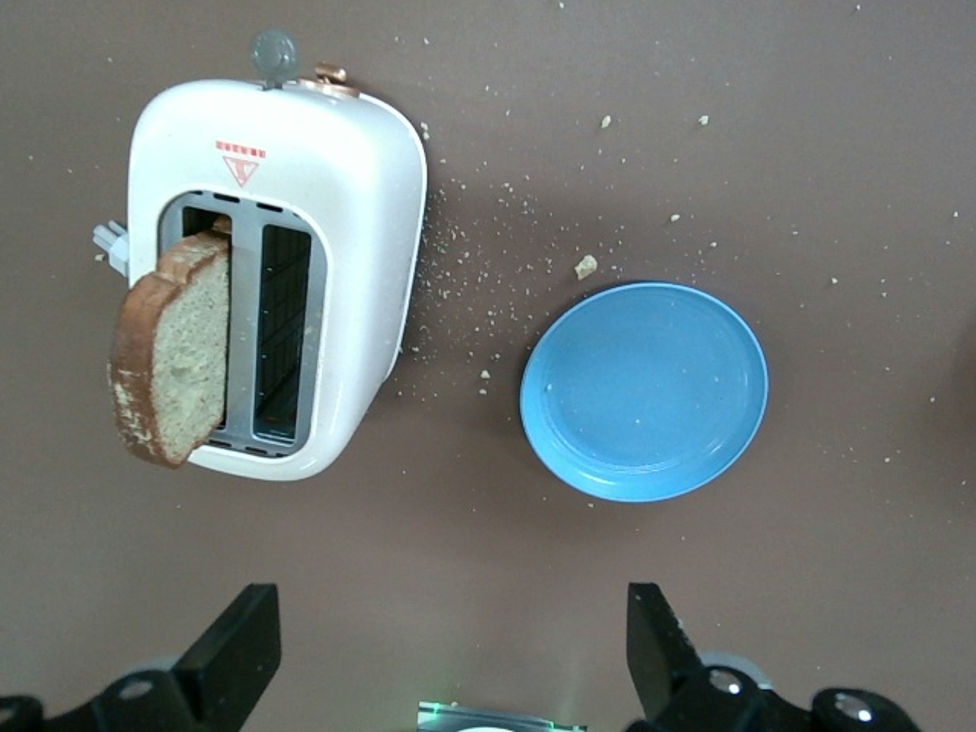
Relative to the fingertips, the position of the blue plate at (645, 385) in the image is higher.
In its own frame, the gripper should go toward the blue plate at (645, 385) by 13.7 centimeters right and 2.3 centimeters up.
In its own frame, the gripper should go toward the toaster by 7.6 centimeters left and 15.0 centimeters up.
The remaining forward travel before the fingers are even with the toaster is 13.2 centimeters.
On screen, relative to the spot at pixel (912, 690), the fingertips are higher.
